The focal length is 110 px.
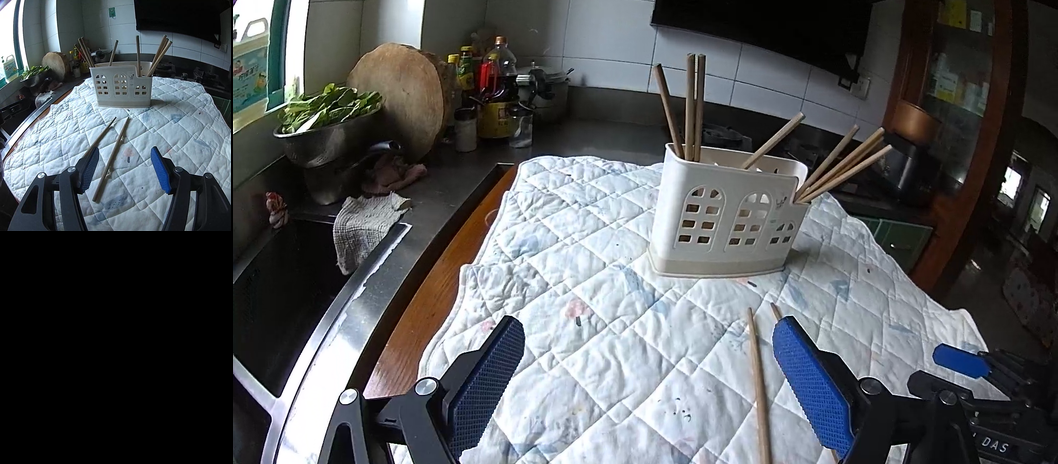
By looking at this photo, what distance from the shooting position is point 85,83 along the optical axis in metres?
0.626

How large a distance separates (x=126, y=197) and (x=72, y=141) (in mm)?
194

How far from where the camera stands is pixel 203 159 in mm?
172

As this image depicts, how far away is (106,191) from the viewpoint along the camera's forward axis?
6.37 inches

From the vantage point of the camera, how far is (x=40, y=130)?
0.334 meters

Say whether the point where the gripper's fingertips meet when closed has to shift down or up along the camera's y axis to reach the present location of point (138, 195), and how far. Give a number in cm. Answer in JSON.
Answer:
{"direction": "down", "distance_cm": 9.6}

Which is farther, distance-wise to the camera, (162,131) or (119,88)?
(119,88)

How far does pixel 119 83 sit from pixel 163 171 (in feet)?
0.952

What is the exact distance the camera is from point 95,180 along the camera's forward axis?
183 millimetres

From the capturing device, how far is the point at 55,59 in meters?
0.688

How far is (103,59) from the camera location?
939 mm

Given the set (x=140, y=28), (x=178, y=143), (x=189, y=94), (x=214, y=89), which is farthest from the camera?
(x=140, y=28)

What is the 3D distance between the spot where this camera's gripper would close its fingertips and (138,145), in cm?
12.3

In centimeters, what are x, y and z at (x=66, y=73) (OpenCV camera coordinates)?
(-39.7, -33.6, 77.0)

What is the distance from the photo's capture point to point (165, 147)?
224mm

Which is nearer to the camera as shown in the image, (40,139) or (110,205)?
(110,205)

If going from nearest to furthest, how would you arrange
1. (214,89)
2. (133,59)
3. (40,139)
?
1. (40,139)
2. (214,89)
3. (133,59)

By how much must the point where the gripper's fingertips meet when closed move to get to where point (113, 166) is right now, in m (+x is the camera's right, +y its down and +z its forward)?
(-0.015, 0.060, 0.077)

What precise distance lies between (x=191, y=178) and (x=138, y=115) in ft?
0.904

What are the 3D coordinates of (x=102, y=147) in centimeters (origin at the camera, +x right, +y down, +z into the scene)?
(-3.1, 7.4, 24.8)

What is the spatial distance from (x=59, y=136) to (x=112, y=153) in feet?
0.581

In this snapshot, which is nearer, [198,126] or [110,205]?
[110,205]

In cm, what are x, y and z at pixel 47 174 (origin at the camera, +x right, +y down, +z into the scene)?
(-16.4, 13.5, 19.2)

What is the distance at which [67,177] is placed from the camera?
63 millimetres

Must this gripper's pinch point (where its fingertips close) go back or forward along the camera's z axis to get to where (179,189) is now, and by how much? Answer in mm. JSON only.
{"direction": "back", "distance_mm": 80}

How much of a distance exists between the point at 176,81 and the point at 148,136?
450 millimetres

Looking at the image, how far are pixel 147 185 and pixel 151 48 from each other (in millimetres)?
1172
